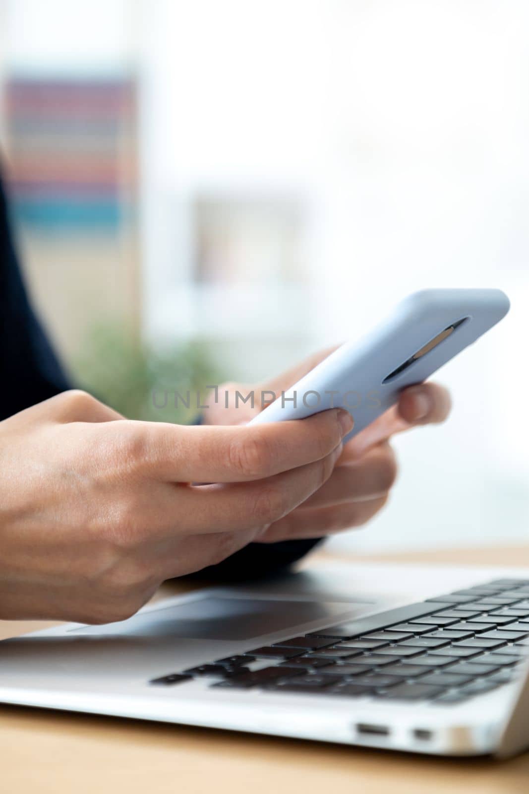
Q: So how far is the black key at <378, 621> from the laptop trackpad at <223, 618>?
A: 0.084 metres.
Q: Find the distance between the phone camera cutout at <426, 349> and the camera.
A: 0.645 metres.
Q: The mobile phone at <392, 356> is how far from the camera?
A: 0.602 metres.
Q: I want to know how far the laptop trackpad at <223, 618> is from the camera.
A: 0.672 metres.
